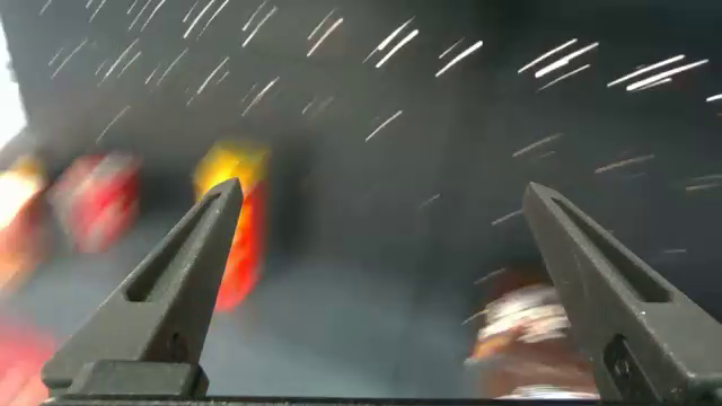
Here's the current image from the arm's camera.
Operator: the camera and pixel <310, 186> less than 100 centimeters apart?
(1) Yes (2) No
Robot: 1
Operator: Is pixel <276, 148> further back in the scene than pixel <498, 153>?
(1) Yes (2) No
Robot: 1
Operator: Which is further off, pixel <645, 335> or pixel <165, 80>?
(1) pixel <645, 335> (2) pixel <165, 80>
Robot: 2
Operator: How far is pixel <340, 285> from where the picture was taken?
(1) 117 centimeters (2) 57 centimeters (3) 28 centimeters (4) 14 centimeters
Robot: 2
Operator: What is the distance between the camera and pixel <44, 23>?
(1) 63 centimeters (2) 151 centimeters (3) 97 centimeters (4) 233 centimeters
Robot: 1
